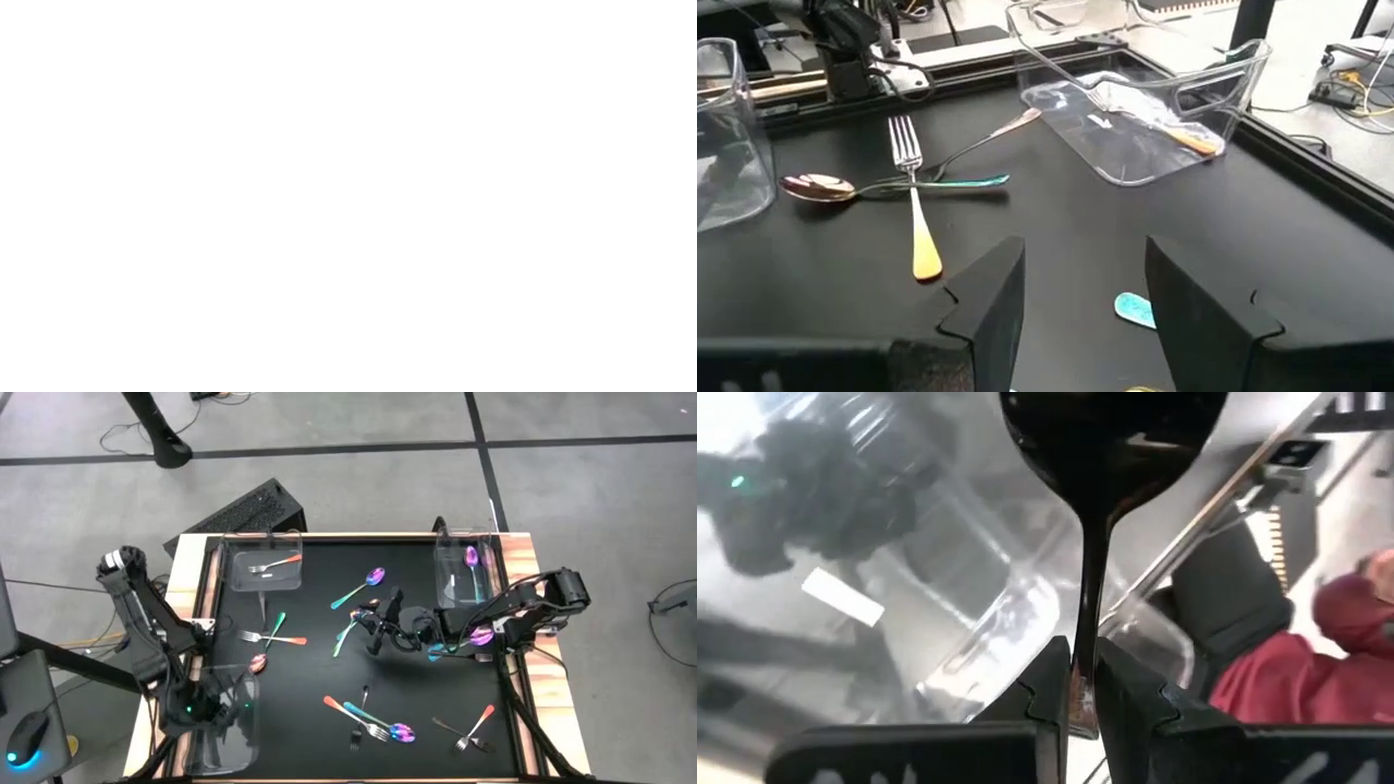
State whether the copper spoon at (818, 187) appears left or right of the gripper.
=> left
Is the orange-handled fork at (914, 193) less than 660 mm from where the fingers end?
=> yes
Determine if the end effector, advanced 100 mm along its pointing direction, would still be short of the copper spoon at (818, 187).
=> yes
